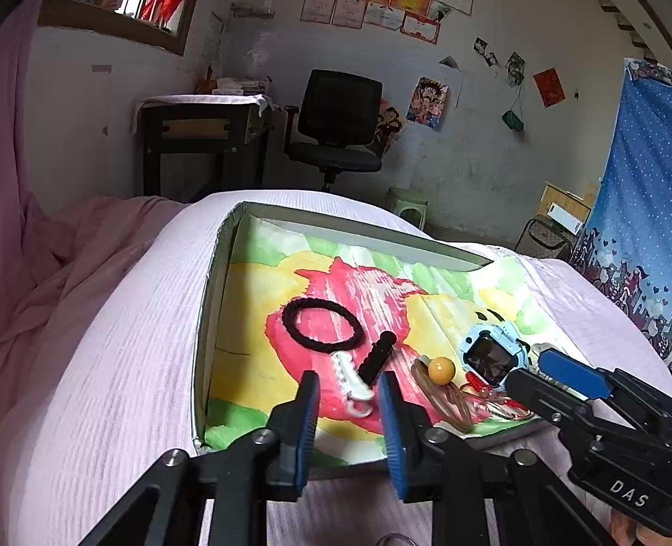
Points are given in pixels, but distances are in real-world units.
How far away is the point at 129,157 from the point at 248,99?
1.356ft

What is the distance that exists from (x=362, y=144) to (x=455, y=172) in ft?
2.762

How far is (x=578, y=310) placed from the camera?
0.439 m

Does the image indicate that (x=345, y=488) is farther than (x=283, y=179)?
No

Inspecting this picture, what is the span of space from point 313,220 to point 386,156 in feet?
6.262

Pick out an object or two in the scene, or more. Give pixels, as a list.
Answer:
- blue dotted cloth [667, 199]

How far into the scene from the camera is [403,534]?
90mm

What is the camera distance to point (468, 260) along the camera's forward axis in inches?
14.96

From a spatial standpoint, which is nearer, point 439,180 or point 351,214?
point 351,214

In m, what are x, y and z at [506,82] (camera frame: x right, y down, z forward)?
(1.304, -1.555, 1.712)

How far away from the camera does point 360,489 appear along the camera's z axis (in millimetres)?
110

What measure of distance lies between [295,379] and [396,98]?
6.956ft

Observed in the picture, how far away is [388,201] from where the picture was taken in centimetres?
186.3

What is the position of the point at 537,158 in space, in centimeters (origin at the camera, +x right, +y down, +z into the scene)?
(174.1, -106.6, 204.3)

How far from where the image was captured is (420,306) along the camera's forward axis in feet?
0.882

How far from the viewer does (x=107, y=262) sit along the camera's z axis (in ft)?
1.376

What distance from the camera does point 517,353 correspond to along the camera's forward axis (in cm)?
17.8

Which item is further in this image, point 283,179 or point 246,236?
point 283,179
